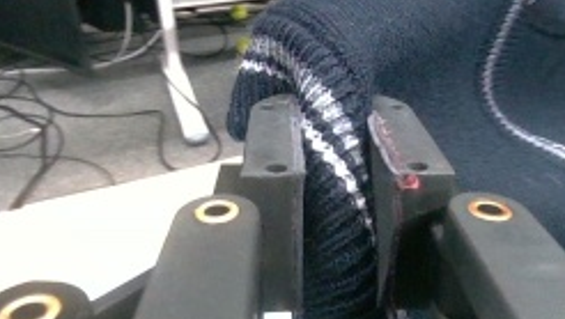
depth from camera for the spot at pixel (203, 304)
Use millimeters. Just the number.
60

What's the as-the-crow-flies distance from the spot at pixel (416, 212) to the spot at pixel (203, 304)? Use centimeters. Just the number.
4.3

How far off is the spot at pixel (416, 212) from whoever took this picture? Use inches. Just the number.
3.4

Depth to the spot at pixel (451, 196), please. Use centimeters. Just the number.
8.6

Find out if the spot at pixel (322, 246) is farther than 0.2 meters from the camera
no

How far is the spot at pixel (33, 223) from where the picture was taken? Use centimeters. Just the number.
40.5

